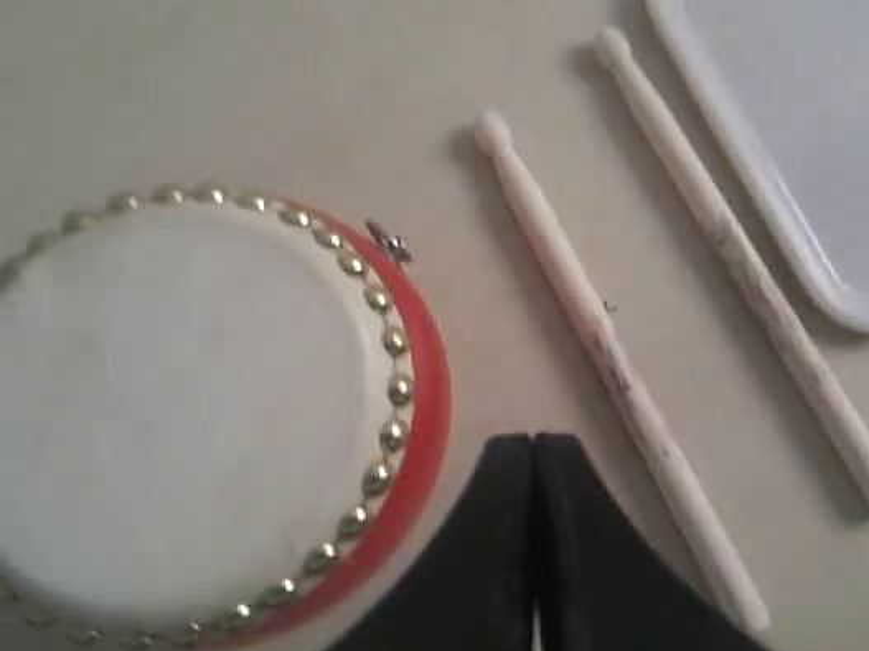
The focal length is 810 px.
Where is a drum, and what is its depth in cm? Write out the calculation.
Position in the image: (225, 389)
Opposite edges: (225, 190), (225, 641)
Size in pixels = 641 − 190 = 451 px
Physical size ≈ 11.3 cm
Depth = focal length × physical size ÷ size in pixels = 810 × 11.3 ÷ 451 = 20.3 cm
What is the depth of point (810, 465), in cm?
31.5
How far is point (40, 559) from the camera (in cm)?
19.4
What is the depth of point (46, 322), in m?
0.21
